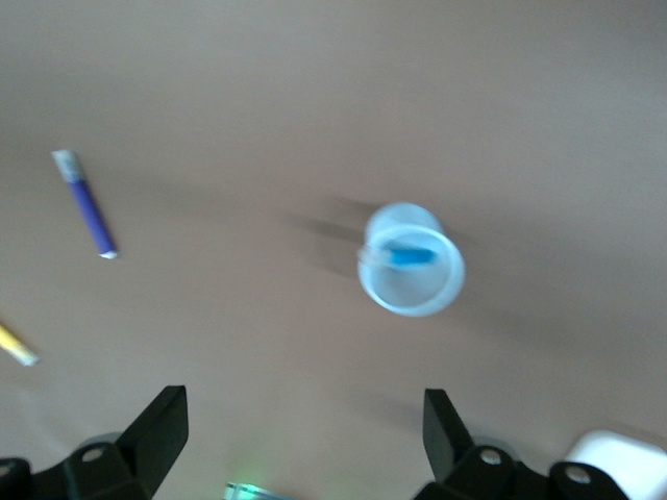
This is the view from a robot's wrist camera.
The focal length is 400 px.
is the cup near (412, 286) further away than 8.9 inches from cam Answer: yes
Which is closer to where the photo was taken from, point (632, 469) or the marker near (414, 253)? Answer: the marker near (414, 253)
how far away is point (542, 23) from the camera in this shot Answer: about 14.6 inches
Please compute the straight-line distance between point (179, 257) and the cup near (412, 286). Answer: about 11.2 inches
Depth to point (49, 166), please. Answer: about 18.4 inches
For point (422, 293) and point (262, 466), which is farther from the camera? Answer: point (262, 466)
